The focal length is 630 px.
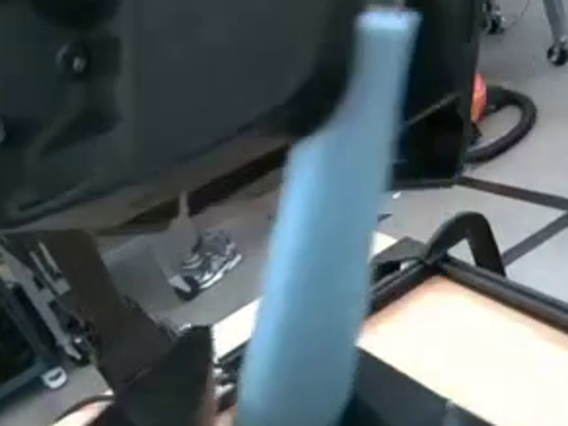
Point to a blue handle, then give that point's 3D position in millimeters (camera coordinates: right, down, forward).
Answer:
(318, 257), at (4, 5, 73)

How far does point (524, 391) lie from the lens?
579 mm

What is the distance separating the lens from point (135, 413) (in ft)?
0.226

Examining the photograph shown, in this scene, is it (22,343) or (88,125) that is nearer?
(88,125)

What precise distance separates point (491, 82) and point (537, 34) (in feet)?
2.550

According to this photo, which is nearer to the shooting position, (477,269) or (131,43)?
(131,43)

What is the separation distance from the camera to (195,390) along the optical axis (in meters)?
0.077

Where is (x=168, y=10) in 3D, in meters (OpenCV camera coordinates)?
(-0.014, -0.025, 0.077)

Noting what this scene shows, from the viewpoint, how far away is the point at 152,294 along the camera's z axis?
3103 mm

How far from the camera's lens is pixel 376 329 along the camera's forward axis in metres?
0.742

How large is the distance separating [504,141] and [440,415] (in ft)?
10.734

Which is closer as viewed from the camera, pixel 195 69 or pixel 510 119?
pixel 195 69

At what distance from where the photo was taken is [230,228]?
139.41 inches

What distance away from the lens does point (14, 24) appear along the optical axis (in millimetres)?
97

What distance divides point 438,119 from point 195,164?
4.11 inches

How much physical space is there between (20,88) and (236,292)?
9.104 ft

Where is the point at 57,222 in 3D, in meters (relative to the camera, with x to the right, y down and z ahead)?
(-0.038, 0.002, 0.101)

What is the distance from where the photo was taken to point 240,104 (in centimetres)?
7.1
